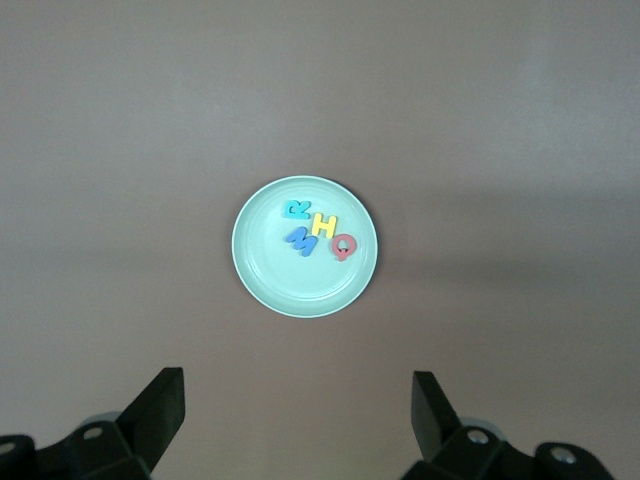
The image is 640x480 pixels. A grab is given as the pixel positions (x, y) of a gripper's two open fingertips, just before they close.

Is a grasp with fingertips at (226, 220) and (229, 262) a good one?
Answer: No

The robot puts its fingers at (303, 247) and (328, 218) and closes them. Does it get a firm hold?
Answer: No

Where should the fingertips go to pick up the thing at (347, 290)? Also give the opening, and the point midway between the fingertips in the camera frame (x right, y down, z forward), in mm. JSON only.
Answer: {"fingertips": [[303, 220], [304, 262]], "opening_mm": 61, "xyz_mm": [-27, -4, 550]}

